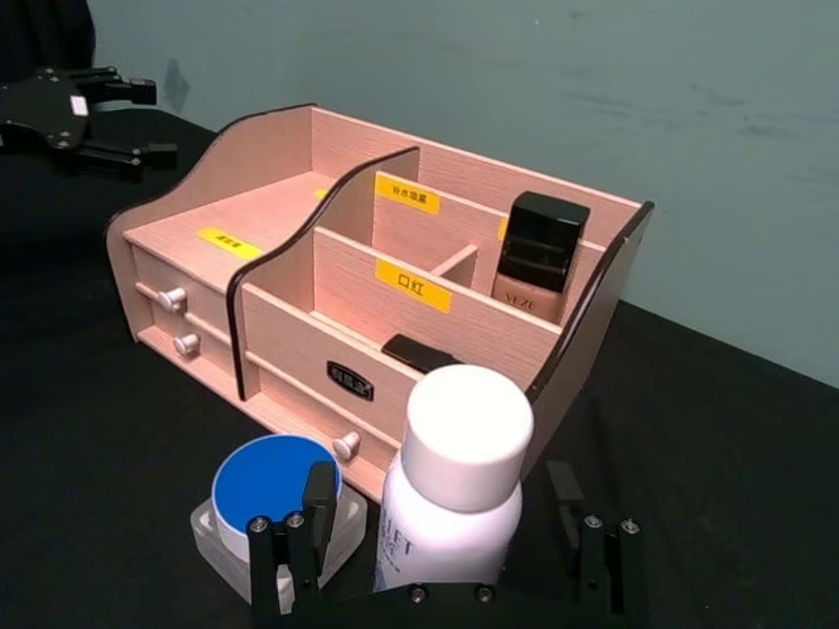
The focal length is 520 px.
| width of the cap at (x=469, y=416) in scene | 32 mm |
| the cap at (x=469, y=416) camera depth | 140 mm |
